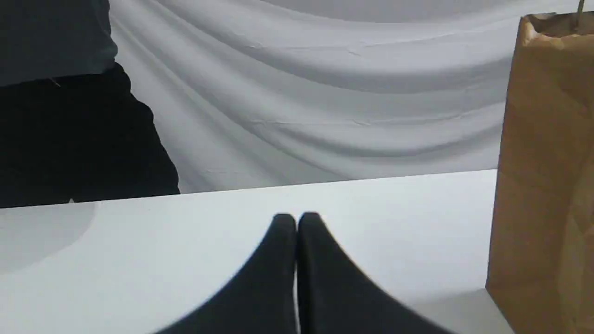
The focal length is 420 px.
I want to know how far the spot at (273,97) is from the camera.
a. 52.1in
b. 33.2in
a.
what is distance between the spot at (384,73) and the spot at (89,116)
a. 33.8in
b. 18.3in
a.
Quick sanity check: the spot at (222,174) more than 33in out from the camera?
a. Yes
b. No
a.
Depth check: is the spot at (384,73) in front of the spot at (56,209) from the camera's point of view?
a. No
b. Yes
a.
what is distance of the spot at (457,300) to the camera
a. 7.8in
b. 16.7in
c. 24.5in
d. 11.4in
b.
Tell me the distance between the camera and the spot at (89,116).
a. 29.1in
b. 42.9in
a.
